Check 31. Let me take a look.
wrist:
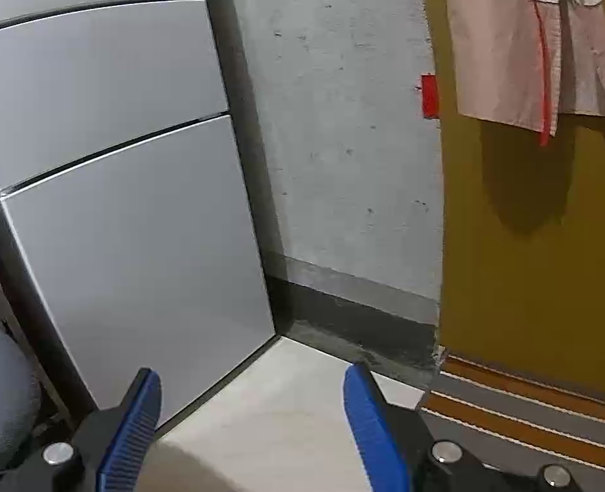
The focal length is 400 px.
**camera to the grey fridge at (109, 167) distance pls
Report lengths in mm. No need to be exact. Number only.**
621

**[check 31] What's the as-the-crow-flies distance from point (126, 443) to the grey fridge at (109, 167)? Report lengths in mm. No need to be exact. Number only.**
643

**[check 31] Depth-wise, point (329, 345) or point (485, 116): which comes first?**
point (485, 116)

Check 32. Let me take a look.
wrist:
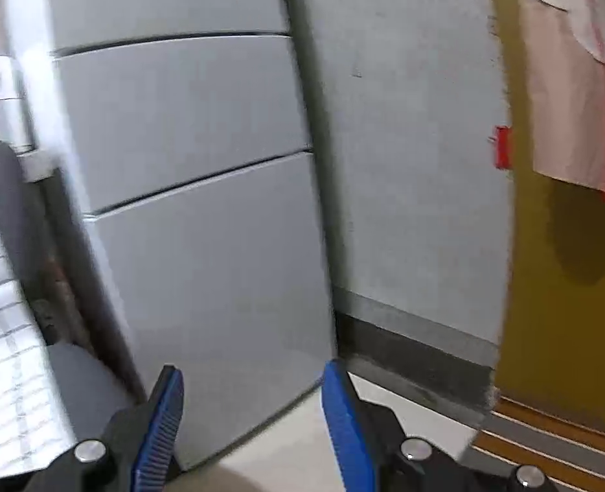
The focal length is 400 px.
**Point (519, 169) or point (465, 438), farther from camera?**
point (465, 438)

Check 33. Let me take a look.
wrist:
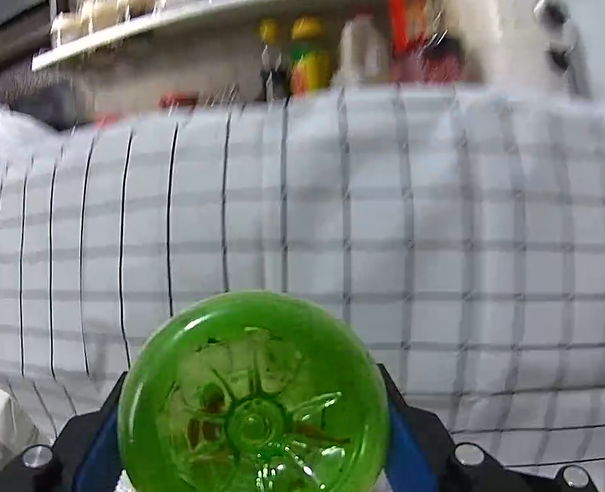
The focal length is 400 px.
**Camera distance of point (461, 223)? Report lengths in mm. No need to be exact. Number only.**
290

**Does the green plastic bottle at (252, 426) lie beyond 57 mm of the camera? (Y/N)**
Y

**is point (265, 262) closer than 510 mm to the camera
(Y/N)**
Y

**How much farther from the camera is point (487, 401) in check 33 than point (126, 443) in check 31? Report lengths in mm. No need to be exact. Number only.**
211

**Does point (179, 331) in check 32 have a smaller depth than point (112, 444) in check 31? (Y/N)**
N

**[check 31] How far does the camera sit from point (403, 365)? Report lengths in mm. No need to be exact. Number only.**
925

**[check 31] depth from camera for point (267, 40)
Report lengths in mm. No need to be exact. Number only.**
790

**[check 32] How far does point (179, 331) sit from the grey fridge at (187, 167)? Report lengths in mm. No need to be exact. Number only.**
301

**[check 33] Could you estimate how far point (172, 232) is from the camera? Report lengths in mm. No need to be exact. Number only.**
311

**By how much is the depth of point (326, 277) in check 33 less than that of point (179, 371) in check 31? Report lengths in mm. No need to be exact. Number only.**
516

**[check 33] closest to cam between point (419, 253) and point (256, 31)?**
point (419, 253)

